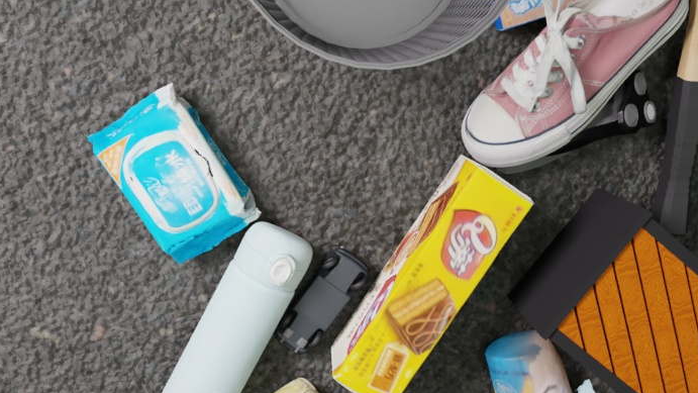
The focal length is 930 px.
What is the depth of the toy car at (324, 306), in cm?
88.5
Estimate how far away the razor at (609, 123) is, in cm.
87.0
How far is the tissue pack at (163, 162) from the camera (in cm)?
82.7
